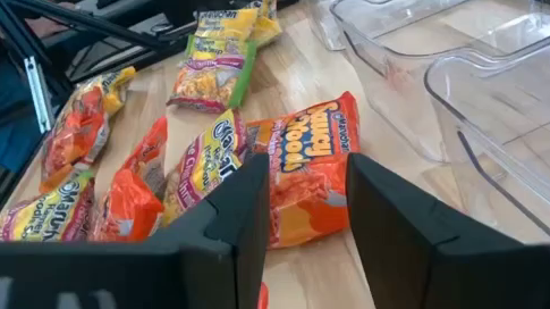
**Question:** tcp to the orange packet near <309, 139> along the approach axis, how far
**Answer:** 18.8 centimetres ahead.

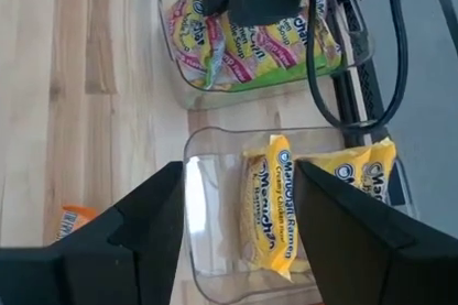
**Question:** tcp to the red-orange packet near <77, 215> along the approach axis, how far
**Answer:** 22.7 centimetres ahead.

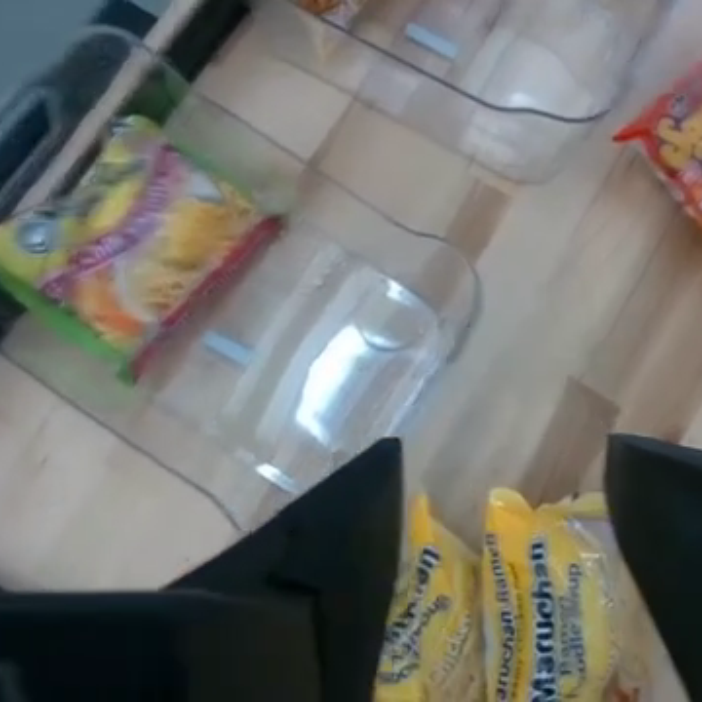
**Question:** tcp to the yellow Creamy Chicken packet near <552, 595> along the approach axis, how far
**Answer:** 16.5 centimetres ahead.

